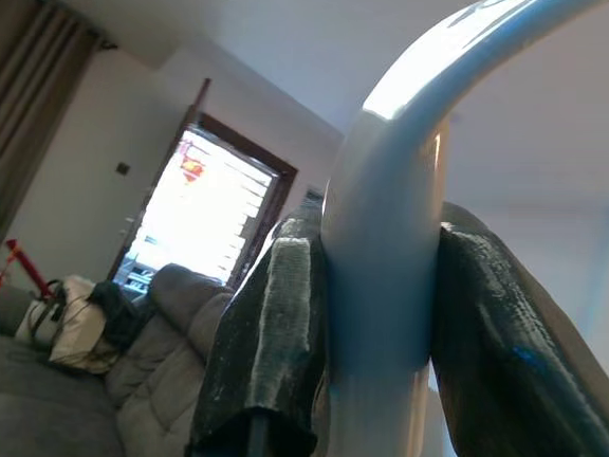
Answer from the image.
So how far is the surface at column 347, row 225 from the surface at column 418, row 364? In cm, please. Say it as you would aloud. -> Three centimetres
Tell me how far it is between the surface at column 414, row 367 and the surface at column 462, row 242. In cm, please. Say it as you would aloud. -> Three centimetres
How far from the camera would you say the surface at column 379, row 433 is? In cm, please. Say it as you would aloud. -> Nine centimetres
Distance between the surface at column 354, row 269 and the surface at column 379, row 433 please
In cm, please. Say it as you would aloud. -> Four centimetres
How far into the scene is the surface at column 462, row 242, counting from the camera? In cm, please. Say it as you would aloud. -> Seven centimetres
